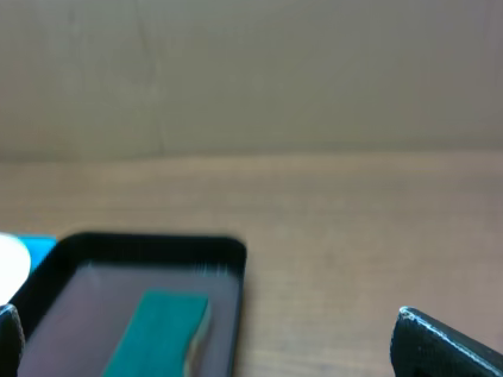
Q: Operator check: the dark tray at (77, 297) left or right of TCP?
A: The dark tray at (77, 297)? left.
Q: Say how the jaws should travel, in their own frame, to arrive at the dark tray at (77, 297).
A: Go 12.0 cm to the left, 17.4 cm down and 21.0 cm forward.
